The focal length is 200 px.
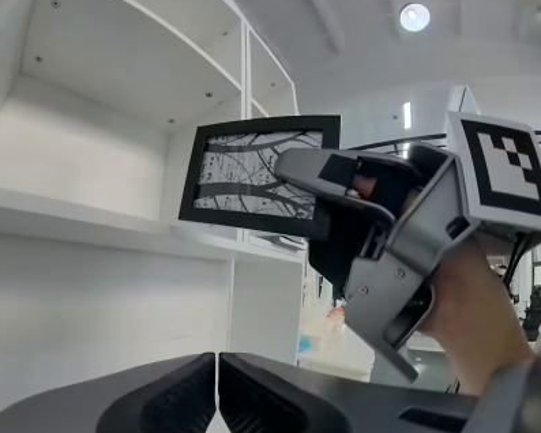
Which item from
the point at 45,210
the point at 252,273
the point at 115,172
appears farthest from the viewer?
the point at 252,273

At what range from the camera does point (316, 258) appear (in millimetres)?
174

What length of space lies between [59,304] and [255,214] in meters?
0.379

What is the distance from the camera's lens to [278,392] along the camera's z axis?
60 millimetres

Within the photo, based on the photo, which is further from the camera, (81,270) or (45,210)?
(81,270)

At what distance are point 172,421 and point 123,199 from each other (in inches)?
17.45

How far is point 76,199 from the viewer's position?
0.282 metres

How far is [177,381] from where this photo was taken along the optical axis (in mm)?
59

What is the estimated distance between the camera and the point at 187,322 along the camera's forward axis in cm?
47.0

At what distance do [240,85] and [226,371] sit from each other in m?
0.477

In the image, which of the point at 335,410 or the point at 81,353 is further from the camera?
the point at 81,353

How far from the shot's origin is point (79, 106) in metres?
0.295

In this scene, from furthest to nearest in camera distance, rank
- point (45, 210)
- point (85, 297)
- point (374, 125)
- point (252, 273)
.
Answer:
point (374, 125)
point (252, 273)
point (85, 297)
point (45, 210)

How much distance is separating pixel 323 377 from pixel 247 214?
0.485 feet

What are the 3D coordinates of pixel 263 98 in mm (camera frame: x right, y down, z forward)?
(-10, -460, 778)

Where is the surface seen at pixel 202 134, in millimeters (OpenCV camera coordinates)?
(-77, -101, 233)

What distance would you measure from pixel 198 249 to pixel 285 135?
229mm

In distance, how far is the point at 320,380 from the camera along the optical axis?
6.9cm

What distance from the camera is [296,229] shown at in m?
0.175

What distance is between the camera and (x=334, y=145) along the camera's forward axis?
0.587ft

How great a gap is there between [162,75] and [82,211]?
335 millimetres

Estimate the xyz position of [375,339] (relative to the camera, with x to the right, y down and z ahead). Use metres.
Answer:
(0.064, 0.067, 0.105)

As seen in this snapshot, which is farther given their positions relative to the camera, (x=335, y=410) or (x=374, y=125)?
(x=374, y=125)
